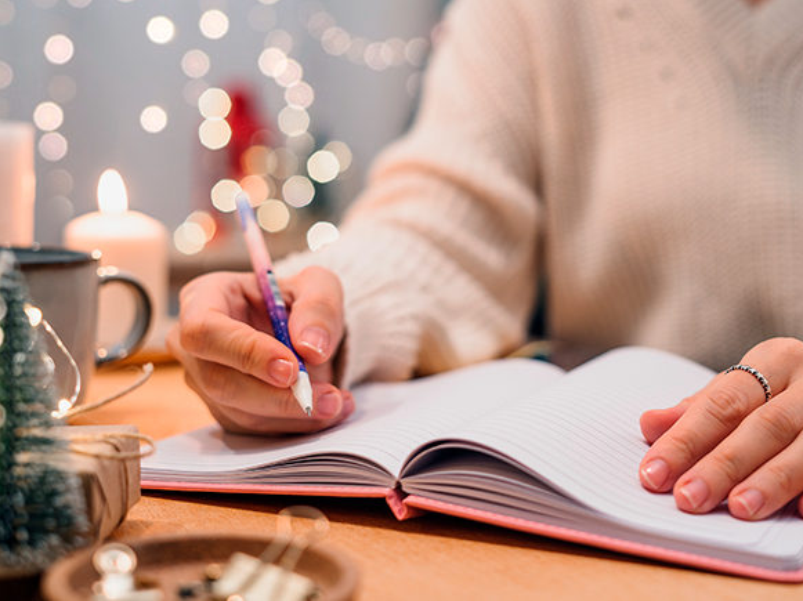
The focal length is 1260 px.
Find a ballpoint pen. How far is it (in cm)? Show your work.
Pixel: (272, 297)
Edges: (239, 192), (308, 416)
Size in the image = sqrt((308 - 239)^2 + (416 - 192)^2) = 234 px
Real size ≈ 10.9 cm
Depth = focal length * real size / size in the image = 1260 * 10.9 / 234 = 58.7 cm
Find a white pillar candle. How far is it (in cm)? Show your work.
Pixel: (123, 254)
Edges: (107, 170), (147, 346)
Size in the image = sqrt((147 - 107)^2 + (346 - 170)^2) = 180 px
Real size ≈ 11.4 cm
Depth = focal length * real size / size in the image = 1260 * 11.4 / 180 = 79.8 cm
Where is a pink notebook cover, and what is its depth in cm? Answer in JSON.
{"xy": [545, 529], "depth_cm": 46.8}
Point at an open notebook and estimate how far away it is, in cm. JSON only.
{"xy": [507, 459], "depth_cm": 47.6}
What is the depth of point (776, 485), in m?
0.47
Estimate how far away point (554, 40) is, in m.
0.88
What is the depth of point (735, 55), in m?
0.82
